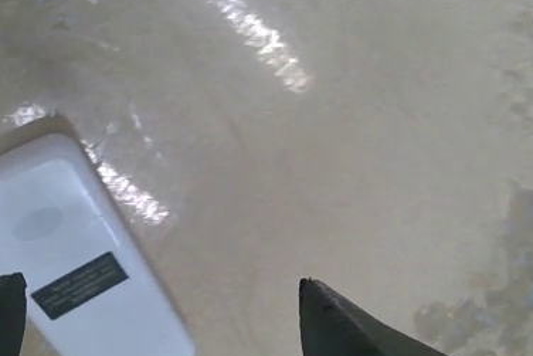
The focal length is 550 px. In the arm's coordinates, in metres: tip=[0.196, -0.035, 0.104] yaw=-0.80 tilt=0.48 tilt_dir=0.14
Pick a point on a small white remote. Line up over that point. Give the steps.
Small white remote: at (34, 212)
Spot straight below the gripper: (103, 166)
Offset right in the image ≈ -0.029 m
Offset up in the image ≈ -0.008 m
Image right, in the arm's axes = (cos(yaw), sin(yaw)) = (cos(-0.80), sin(-0.80)) = (0.697, -0.717)
Image up, in the arm's axes = (-sin(yaw), cos(yaw)) = (0.717, 0.697)
Move = offset right × image right + offset up × image up = -0.029 × (0.697, -0.717) + (-0.008) × (0.717, 0.697) = (-0.026, 0.015) m
New position = tip + move = (0.196, -0.035) + (-0.026, 0.015) = (0.170, -0.020) m
Distance to move = √((-0.026)² + 0.015²) = 0.030 m
Already lined up (within 0.02 m)? 0.030 ≥ 0.02, so no
